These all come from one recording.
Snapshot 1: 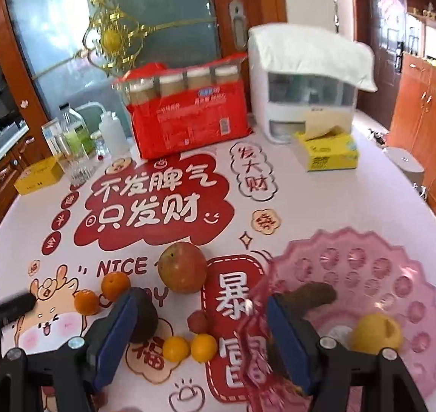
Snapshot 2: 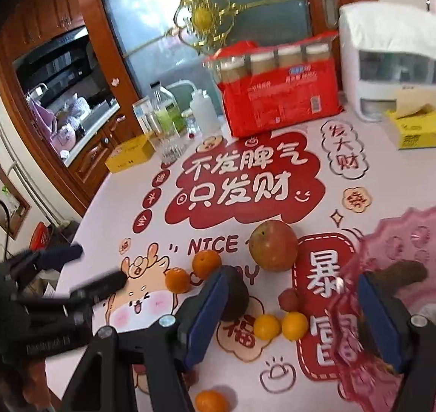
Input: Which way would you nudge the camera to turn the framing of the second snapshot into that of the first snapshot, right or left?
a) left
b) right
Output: b)
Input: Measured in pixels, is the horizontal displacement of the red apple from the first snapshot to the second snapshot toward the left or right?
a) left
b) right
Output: b)
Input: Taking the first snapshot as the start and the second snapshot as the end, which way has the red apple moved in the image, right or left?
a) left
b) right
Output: b)
